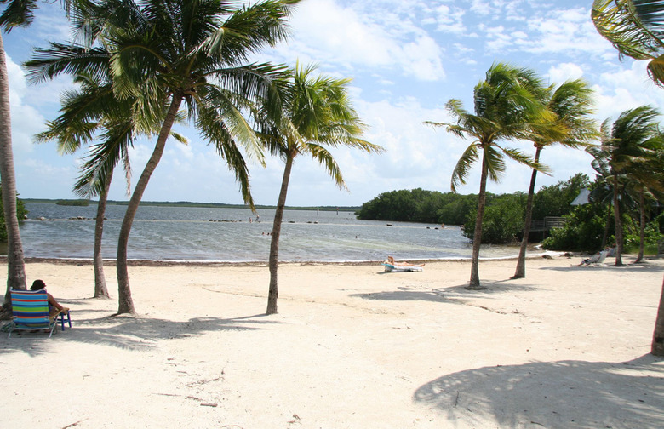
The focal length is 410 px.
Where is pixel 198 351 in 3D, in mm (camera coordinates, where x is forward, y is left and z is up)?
(6242, 2035, -2087)

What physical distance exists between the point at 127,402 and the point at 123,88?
4.76 metres

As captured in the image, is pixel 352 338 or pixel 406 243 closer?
pixel 352 338

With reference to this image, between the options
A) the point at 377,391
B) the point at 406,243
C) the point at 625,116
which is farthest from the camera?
the point at 406,243

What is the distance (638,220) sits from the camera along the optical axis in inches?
1219

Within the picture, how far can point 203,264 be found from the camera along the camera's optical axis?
2086 cm

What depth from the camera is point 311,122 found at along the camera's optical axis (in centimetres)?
812

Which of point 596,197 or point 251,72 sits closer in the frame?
point 251,72

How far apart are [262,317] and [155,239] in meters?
33.7

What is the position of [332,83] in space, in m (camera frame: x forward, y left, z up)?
(8.68, -0.01, 2.78)

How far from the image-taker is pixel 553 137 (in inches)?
508

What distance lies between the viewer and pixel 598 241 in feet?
98.9

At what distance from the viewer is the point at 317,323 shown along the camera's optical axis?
346 inches

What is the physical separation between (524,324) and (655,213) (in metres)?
34.0

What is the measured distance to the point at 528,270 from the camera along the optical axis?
773 inches

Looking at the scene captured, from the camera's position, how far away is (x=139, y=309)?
947 cm

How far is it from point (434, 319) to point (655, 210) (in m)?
35.1

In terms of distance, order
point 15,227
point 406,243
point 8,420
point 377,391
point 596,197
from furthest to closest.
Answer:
point 406,243, point 596,197, point 15,227, point 377,391, point 8,420

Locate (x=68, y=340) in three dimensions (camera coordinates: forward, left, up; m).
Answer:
(6.09, 3.93, -1.87)

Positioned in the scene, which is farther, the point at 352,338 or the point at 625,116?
the point at 625,116

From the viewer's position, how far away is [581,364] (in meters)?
5.93

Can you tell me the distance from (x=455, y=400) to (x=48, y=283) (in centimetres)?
1332

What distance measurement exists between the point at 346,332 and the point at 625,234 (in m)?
29.3
